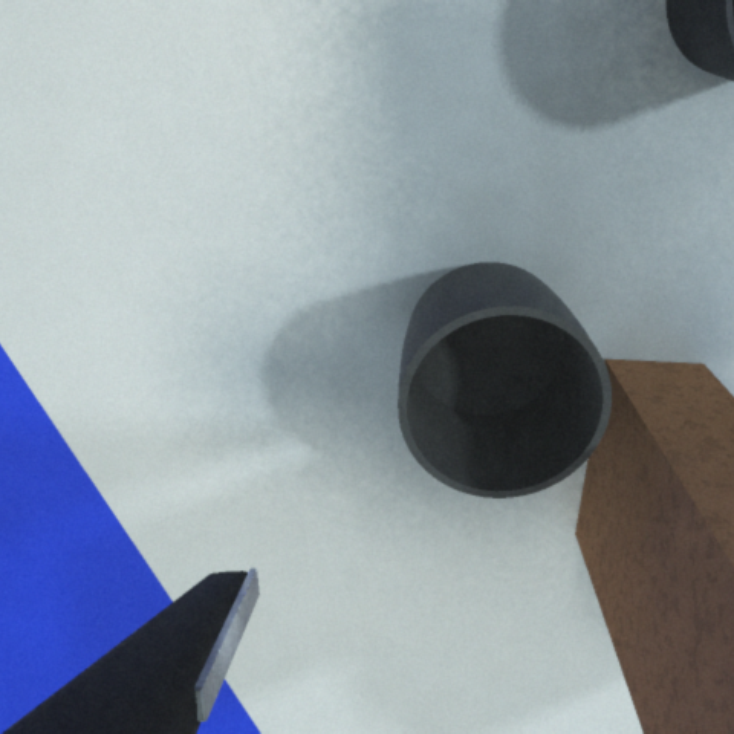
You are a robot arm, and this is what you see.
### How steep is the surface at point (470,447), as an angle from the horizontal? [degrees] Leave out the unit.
88

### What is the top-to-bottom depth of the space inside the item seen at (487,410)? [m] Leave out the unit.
0.03

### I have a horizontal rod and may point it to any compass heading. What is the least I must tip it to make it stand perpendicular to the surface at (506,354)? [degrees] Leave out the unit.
90

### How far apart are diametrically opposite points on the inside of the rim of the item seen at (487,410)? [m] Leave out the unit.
0.04

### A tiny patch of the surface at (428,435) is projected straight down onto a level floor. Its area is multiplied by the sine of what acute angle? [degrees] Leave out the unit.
1

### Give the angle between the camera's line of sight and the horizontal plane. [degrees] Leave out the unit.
66

